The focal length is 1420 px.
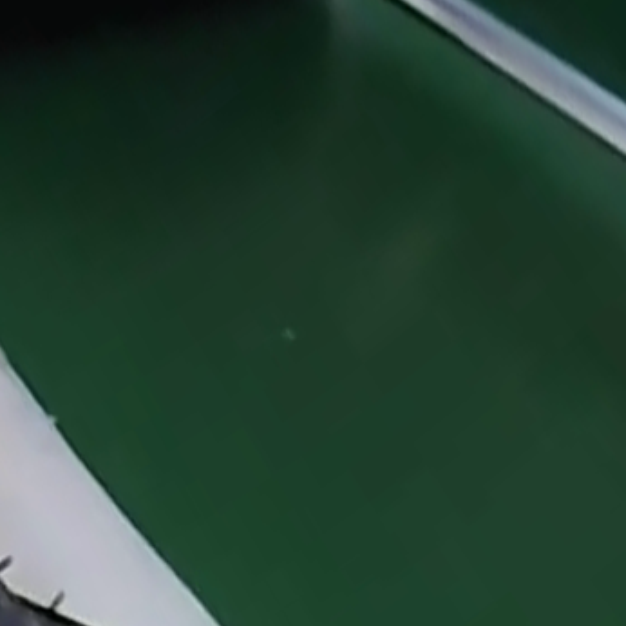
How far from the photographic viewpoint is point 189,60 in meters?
1.05

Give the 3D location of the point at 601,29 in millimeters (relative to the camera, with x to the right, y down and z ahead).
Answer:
(287, -283, 1450)

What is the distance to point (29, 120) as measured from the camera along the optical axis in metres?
1.01

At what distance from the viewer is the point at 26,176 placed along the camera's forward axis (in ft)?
3.39

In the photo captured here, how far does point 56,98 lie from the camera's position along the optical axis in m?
1.02

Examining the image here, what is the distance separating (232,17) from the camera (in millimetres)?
1048

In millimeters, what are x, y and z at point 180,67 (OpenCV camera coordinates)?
(-99, -181, 1047)

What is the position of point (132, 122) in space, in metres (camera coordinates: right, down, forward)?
(-0.132, -0.140, 1.038)

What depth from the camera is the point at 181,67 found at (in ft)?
3.44

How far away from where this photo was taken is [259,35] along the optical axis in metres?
1.06

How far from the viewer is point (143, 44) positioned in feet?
3.35

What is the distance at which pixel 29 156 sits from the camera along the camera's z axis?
3.381 ft
